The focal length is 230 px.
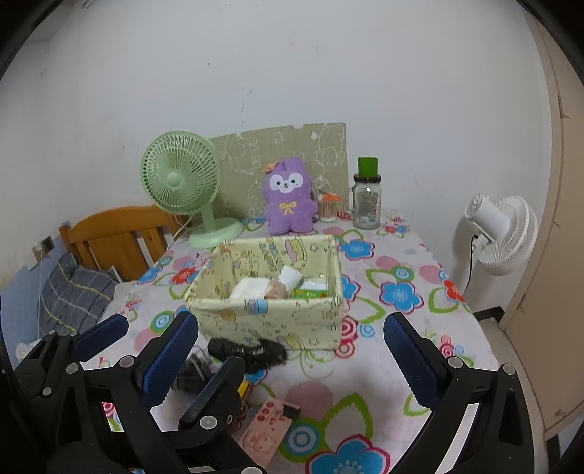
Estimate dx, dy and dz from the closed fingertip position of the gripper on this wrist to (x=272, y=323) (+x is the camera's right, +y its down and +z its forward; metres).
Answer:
(-0.022, 0.053, 0.131)

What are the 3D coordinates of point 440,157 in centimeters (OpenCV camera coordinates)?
(50.3, -30.8, 58.4)

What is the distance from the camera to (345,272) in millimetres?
435

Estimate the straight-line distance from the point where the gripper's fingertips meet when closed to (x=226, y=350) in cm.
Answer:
17.6

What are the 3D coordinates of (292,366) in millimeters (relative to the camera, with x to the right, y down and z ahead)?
(3, 156, 270)

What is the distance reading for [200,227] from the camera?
0.679 metres

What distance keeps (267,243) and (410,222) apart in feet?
1.889

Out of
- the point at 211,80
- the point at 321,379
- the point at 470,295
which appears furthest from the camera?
the point at 470,295

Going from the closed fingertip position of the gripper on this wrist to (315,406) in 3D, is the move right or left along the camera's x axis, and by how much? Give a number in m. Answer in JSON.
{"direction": "right", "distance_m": 0.029}

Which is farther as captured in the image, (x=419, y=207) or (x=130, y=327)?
(x=419, y=207)

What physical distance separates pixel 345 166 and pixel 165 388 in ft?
2.272

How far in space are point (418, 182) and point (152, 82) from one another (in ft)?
3.220

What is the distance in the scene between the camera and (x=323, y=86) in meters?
0.523

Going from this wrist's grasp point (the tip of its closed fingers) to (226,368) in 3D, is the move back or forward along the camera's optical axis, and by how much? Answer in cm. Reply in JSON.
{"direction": "back", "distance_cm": 3.9}

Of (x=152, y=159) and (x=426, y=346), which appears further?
(x=152, y=159)

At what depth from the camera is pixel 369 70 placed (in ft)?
1.565

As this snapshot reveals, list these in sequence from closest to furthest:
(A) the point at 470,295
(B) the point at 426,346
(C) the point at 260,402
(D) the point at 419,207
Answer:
(B) the point at 426,346 < (C) the point at 260,402 < (D) the point at 419,207 < (A) the point at 470,295

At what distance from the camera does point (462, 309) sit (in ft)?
0.971

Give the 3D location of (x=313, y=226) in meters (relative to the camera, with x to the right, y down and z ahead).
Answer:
(0.066, -0.065, 0.634)

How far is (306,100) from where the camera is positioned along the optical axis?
549 mm

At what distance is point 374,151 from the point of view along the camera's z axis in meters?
0.610

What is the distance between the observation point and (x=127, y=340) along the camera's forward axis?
0.316 meters

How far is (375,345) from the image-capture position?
0.279m

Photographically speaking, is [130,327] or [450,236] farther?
[450,236]

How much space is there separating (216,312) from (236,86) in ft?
2.084

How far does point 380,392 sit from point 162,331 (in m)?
0.362

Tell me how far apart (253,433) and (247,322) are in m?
0.139
